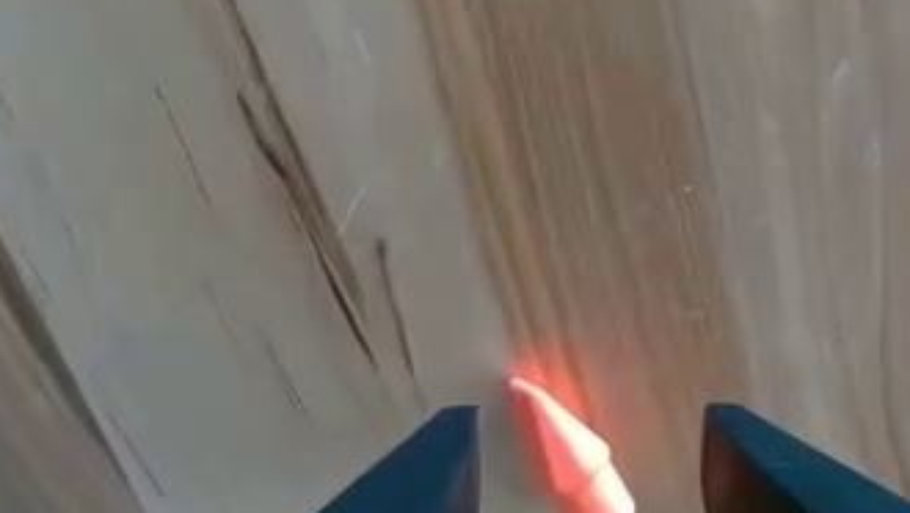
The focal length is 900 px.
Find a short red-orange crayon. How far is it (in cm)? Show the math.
Position in the image: (569, 461)
Edges: (539, 471), (606, 439)
Size in pixels = sqrt((606 - 539)^2 + (471 - 439)^2) = 74 px
True size: about 1.1 cm
Depth = focal length * true size / size in pixels = 900 * 1.1 / 74 = 13.4 cm
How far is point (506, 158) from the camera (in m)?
0.12
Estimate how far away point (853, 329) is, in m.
0.13
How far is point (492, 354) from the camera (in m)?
0.12
